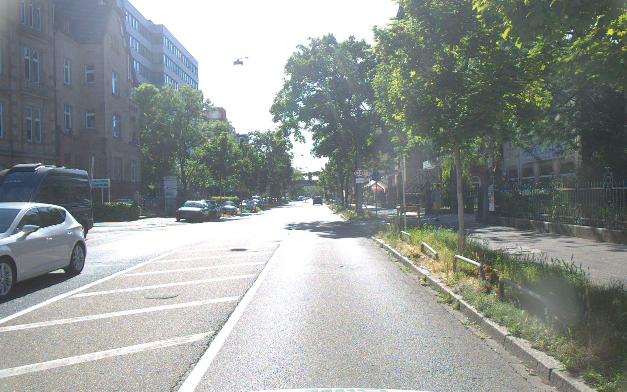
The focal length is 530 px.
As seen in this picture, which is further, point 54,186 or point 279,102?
point 279,102

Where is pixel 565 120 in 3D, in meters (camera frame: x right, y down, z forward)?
(9.93, -2.77, 21.23)

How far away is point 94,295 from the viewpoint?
310 inches

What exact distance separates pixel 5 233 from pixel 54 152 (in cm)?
3269

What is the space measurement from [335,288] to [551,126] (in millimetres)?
15002

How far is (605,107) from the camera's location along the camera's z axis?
862 inches

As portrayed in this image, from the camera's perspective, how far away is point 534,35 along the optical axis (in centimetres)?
465

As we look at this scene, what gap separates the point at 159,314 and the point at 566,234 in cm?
1168

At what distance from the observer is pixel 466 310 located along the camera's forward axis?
7.04 meters

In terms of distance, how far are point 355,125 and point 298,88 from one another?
19.1 ft

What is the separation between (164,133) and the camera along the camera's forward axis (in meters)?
62.1

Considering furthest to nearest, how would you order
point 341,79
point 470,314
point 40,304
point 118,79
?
point 118,79, point 341,79, point 40,304, point 470,314

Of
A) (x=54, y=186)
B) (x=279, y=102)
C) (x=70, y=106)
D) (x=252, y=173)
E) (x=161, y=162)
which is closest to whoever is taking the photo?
(x=54, y=186)

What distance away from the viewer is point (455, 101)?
1042cm

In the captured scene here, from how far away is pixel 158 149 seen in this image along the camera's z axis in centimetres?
5902

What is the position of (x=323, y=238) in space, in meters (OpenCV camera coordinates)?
(0.18, 1.49, 18.14)

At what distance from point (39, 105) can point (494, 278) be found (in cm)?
3733

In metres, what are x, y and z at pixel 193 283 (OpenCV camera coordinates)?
(-2.11, 1.45, 8.89)

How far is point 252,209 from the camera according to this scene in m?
66.6

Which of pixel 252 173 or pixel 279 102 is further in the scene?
pixel 252 173

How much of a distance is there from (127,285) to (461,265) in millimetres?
5693

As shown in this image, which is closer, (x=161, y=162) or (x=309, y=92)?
(x=309, y=92)

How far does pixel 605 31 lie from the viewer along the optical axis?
4.67 m
